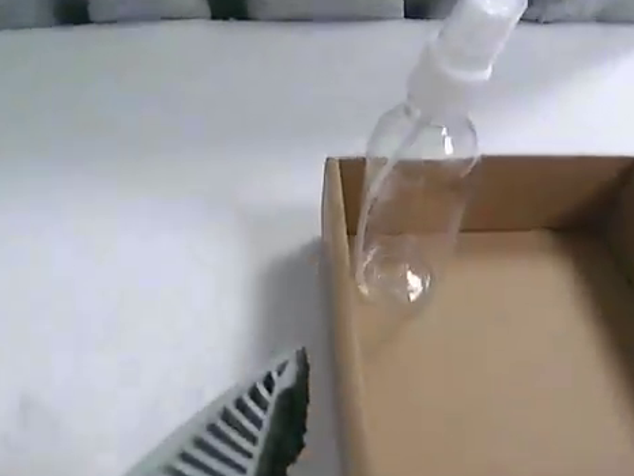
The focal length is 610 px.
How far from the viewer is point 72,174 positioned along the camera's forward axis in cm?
32.8

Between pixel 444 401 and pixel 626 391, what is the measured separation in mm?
77

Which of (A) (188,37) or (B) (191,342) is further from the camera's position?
(A) (188,37)

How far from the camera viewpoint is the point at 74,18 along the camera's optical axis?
1.357 ft

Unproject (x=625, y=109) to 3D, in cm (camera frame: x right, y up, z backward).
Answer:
(19.3, 8.1, -37.4)

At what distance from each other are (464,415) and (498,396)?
17 millimetres

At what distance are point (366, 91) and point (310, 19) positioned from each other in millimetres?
84

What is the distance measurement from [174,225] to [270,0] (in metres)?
0.191

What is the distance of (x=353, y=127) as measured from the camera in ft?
1.176

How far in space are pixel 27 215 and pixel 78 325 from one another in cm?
7.3

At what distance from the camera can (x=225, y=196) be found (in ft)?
1.046

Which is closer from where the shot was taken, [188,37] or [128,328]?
[128,328]

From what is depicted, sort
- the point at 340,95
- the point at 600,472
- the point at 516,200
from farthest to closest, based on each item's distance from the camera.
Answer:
the point at 340,95 → the point at 516,200 → the point at 600,472

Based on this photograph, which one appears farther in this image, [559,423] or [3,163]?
[3,163]

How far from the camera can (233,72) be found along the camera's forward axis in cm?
38.9

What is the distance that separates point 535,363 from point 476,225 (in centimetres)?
7.7

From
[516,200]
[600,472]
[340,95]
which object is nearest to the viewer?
[600,472]

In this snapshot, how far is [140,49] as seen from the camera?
404mm

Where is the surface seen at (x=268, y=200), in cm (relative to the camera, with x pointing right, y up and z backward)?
(-2.5, 1.9, -31.7)

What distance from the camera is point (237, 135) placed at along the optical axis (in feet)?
1.148

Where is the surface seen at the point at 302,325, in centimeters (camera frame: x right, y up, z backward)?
(-0.6, -3.8, -26.8)

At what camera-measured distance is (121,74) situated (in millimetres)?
386

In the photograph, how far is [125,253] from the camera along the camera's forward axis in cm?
29.3
